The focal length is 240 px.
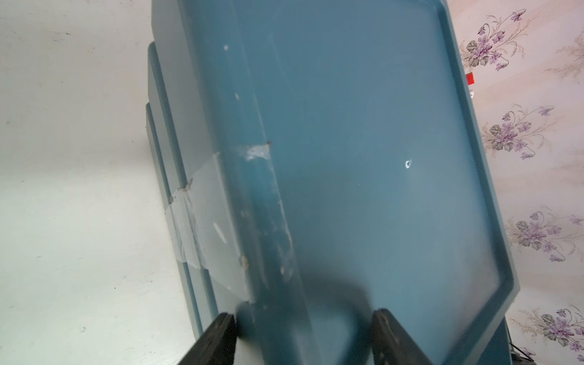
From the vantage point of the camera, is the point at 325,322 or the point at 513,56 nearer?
the point at 325,322

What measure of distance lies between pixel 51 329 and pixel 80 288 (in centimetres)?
3.2

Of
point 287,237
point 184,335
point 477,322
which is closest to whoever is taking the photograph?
point 287,237

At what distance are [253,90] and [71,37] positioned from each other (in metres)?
0.288

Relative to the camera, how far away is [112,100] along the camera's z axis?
259 mm

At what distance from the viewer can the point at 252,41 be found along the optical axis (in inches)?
3.44

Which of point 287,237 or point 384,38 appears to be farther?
point 384,38

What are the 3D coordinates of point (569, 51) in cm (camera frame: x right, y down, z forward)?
(59.5, -26.3, 48.2)

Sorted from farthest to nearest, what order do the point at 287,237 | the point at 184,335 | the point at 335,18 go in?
the point at 184,335 → the point at 335,18 → the point at 287,237

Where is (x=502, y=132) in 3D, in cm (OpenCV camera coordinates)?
(54.8, -12.1, 59.1)

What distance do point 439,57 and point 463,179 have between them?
79 millimetres

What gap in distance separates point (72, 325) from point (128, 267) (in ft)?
0.178

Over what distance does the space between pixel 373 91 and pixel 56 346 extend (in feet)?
1.001

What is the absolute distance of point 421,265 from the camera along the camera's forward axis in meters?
0.120

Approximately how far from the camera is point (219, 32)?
0.076 m

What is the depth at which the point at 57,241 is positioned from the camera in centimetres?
22.0

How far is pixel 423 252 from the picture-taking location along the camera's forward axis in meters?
0.122

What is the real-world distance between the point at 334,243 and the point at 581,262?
0.783 meters

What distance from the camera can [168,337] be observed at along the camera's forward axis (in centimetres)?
24.7

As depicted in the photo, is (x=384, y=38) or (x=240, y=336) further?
(x=384, y=38)

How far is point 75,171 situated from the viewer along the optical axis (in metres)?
0.234

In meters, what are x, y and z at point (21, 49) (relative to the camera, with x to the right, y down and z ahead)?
(-0.242, -0.112, 0.231)

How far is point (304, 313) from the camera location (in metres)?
0.072
